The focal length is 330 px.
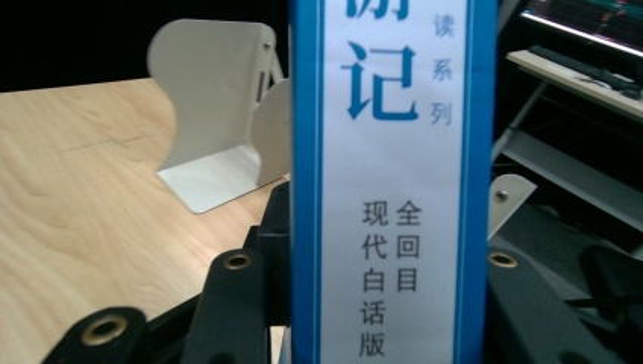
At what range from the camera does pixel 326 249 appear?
58 millimetres

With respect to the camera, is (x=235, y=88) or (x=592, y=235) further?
(x=592, y=235)

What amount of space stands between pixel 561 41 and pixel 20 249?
194.9 cm

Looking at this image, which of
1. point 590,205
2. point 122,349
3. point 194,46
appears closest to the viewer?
point 122,349

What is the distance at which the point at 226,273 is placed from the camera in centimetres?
7.3

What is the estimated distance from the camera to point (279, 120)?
34.9 centimetres

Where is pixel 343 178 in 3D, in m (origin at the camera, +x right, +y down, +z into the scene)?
(0.004, -0.001, 0.056)

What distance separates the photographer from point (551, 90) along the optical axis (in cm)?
150.3

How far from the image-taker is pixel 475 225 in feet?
0.191

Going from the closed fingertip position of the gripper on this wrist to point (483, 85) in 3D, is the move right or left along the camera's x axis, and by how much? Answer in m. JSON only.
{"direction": "right", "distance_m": 0.019}

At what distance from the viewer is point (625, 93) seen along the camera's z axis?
117.4 cm

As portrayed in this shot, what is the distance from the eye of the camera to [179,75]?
1.125 feet

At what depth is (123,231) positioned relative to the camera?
319 millimetres

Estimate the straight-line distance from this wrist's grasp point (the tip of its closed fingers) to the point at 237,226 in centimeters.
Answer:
27.1

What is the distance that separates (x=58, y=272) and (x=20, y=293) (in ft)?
0.085

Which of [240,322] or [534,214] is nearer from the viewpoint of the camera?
[240,322]

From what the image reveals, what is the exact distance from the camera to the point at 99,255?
294 millimetres

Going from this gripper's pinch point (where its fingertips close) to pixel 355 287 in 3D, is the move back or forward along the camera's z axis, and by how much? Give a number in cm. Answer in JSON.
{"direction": "back", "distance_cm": 5.4}

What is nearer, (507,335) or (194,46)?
(507,335)

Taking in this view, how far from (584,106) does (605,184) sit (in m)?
0.368

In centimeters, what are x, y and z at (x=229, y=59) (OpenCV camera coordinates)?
(-10.5, -14.1, 38.0)

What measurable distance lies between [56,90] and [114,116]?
0.099 metres

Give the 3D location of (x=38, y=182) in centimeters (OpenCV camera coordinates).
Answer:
(-29.2, 0.1, 33.8)

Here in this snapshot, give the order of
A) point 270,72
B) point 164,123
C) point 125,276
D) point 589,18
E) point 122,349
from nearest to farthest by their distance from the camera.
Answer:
point 122,349, point 125,276, point 270,72, point 164,123, point 589,18

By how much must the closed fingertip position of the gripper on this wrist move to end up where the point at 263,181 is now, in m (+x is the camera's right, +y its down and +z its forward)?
(-0.077, -0.007, 0.280)

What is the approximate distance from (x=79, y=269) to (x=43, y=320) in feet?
0.151

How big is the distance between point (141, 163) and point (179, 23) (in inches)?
6.88
